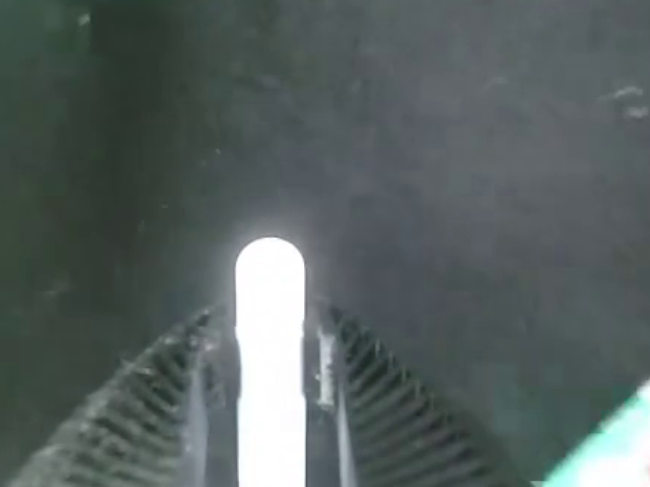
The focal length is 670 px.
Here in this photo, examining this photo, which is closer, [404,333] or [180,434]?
[180,434]

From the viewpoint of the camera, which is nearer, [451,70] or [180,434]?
[180,434]

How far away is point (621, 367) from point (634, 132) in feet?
0.171

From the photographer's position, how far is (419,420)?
0.330ft

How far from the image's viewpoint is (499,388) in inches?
5.92

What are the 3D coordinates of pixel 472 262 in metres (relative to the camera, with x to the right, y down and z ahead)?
(0.032, 0.004, 0.145)

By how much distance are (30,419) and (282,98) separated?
0.091m

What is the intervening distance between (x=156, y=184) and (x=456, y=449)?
0.082m

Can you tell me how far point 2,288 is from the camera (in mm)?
145

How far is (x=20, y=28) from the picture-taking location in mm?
133

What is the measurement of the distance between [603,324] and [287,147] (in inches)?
3.13

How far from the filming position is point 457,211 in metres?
0.142

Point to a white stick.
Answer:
(270,276)

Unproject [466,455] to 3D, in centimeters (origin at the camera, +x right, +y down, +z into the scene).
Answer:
(2.0, 2.9, 9.3)

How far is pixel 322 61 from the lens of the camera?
5.32 inches

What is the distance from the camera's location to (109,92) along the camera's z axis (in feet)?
0.447

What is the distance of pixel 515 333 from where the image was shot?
0.485 feet
